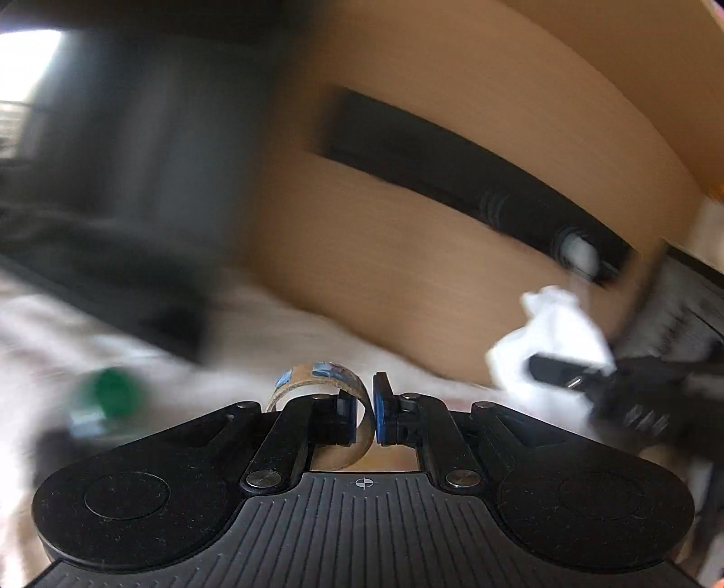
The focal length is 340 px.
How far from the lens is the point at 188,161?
0.736 ft

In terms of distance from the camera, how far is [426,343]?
46.8 centimetres

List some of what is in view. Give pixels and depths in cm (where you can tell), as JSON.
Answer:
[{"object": "dark TV screen", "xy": [113, 180], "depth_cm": 21.9}, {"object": "brown tape roll", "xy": [348, 456]}, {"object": "glove", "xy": [551, 334]}, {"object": "white blanket", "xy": [254, 343], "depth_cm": 36.8}, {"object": "green-capped bottle", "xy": [108, 398], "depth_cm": 22.1}]

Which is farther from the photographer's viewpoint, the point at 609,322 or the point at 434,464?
the point at 609,322

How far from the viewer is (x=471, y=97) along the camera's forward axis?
1.078 feet

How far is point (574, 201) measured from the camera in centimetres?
37.6

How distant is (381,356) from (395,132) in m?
0.27

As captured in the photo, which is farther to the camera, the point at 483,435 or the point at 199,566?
the point at 483,435

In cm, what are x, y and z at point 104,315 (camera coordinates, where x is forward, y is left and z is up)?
(26.4, 25.7, -1.5)

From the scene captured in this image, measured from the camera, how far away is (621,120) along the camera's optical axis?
0.33 meters

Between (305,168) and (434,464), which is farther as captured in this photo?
(305,168)

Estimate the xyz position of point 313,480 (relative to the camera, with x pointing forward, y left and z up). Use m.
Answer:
(0.061, 0.010, -0.036)

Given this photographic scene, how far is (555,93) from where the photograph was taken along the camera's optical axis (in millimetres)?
320

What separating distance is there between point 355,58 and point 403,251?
0.787 feet

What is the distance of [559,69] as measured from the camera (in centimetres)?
30.5

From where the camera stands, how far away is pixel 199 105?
20.9 centimetres

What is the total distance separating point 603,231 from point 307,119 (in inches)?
16.54

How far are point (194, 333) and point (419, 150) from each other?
0.956 ft
